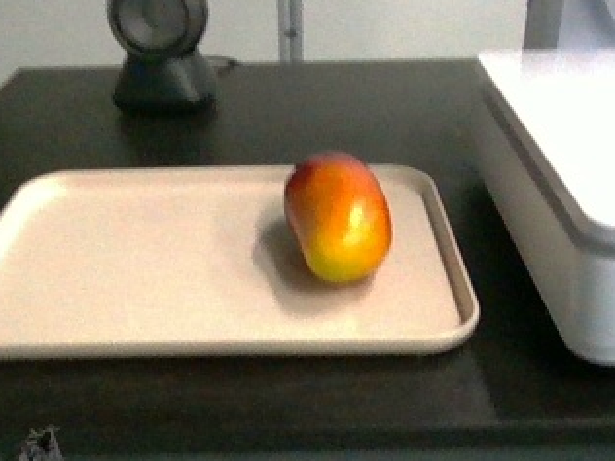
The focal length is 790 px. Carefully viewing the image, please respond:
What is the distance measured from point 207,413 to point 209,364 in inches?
1.45

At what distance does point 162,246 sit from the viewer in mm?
514

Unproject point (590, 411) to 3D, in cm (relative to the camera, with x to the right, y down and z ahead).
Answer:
(13.5, 8.7, 36.9)

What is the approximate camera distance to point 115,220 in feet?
1.804

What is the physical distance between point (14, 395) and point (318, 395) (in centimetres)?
15.3

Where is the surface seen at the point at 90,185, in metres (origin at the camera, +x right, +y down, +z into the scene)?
(-0.164, -0.034, 0.595)

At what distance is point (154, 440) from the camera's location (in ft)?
1.203

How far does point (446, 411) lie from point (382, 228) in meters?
0.122

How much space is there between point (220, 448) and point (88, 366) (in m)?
0.092

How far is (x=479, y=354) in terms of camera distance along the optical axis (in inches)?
16.13

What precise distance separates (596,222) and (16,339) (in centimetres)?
30.6

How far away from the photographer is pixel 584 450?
36.2cm

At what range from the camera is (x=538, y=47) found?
700 millimetres

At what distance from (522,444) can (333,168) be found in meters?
0.200

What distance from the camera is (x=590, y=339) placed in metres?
0.372

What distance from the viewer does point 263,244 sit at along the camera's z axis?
0.512 m

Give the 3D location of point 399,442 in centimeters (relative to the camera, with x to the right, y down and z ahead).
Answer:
(4.4, 10.0, 36.5)

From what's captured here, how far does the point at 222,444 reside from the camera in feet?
1.199
